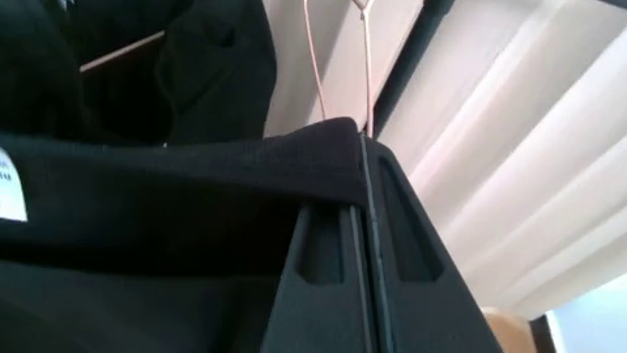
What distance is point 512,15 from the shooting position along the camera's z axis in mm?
600

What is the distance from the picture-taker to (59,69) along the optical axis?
41.4 cm

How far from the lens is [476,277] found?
4.085 ft

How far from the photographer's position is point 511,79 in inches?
27.67

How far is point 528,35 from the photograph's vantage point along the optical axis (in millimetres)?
634

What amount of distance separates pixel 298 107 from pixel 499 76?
35.1 centimetres

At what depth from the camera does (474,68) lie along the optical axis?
684 millimetres

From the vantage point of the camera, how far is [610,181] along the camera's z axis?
0.822 meters

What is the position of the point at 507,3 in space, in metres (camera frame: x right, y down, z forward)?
(0.276, -0.247, 0.588)

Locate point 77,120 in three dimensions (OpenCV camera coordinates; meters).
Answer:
(-0.258, -0.061, 0.463)

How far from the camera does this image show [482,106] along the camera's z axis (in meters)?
0.757

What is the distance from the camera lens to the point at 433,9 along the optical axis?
0.334 metres

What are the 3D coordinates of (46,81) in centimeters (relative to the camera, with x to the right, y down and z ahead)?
(-26.9, -9.5, 42.3)
